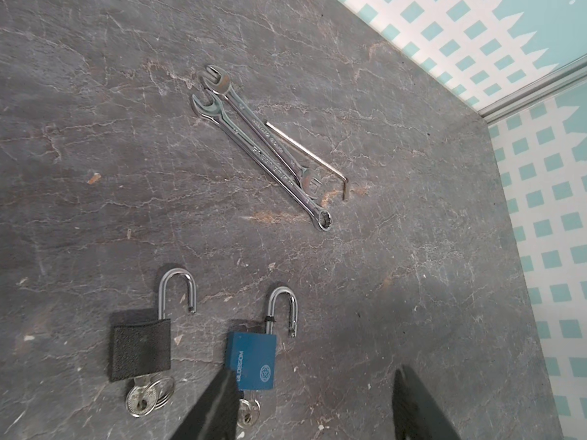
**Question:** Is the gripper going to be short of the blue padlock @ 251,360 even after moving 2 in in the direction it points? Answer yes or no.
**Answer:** Yes.

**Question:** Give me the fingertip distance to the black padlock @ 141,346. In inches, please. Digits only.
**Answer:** 5.6

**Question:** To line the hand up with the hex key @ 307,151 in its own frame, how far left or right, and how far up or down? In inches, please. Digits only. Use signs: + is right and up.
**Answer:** -0.1, -1.0

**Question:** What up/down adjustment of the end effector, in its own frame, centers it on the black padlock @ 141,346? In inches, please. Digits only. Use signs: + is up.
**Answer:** -2.8

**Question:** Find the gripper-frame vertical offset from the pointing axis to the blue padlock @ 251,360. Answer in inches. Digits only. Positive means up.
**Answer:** -4.4

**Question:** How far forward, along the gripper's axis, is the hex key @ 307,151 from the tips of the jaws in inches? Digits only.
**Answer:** 10.6

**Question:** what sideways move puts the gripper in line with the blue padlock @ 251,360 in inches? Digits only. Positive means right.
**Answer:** -1.6

